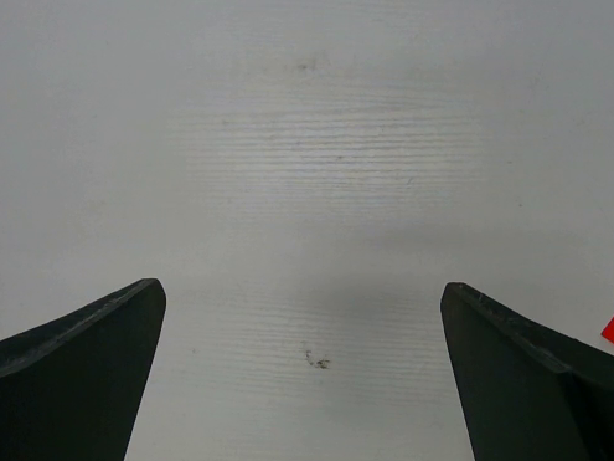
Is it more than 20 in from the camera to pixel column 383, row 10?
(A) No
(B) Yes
A
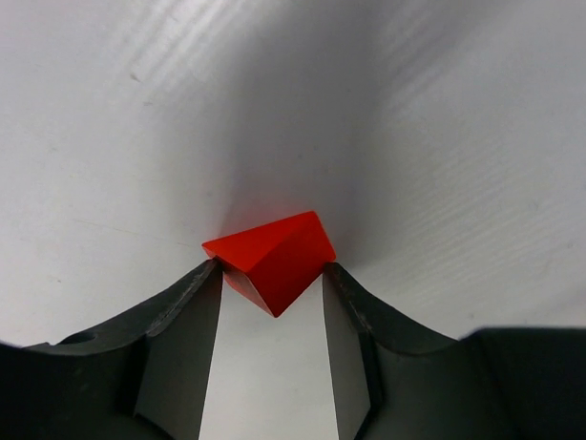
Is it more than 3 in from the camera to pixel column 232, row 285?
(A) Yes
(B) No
A
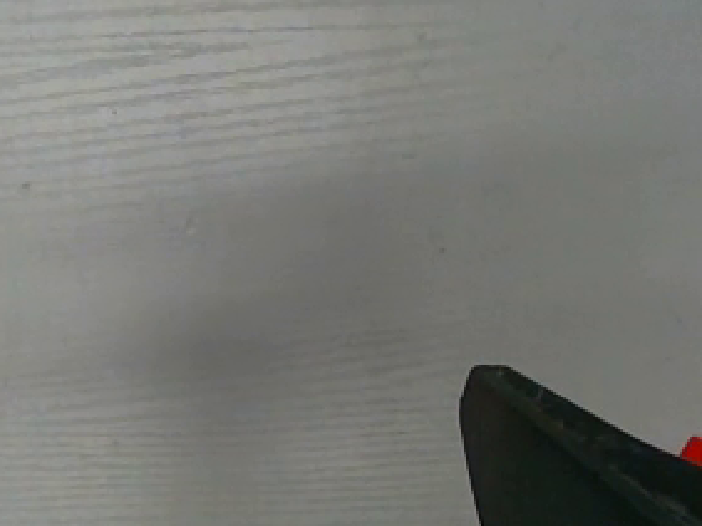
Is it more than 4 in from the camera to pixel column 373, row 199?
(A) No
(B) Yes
B
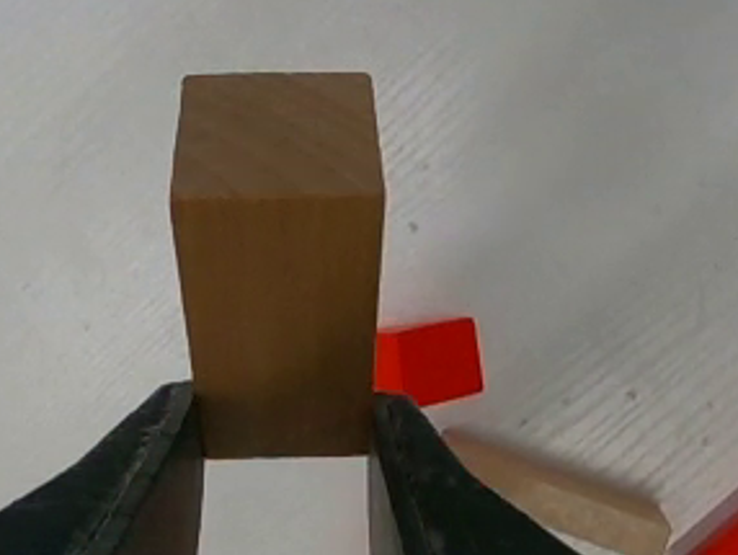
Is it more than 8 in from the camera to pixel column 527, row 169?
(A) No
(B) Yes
B
